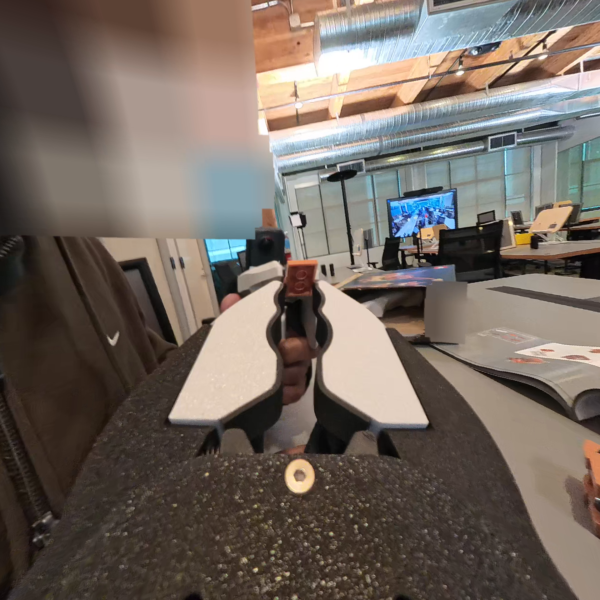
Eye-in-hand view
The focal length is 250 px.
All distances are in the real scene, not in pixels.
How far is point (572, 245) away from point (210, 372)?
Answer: 2944 mm
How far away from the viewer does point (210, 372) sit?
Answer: 76 mm
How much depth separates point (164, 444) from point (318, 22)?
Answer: 1974 mm
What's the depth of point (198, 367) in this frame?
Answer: 77 mm
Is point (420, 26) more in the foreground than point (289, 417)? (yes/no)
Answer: no
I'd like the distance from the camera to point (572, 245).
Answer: 1996 mm
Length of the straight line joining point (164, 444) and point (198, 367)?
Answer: 23 mm
